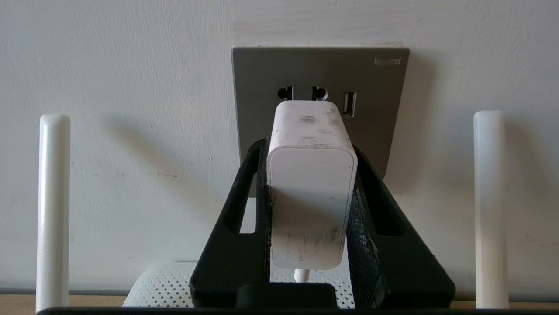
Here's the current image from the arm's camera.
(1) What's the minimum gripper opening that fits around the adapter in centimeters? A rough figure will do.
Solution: ~3 centimetres
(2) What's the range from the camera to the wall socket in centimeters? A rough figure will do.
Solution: ~14 centimetres
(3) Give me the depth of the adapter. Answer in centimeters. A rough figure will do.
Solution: ~9 centimetres
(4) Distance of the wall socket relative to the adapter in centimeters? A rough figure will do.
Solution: ~8 centimetres
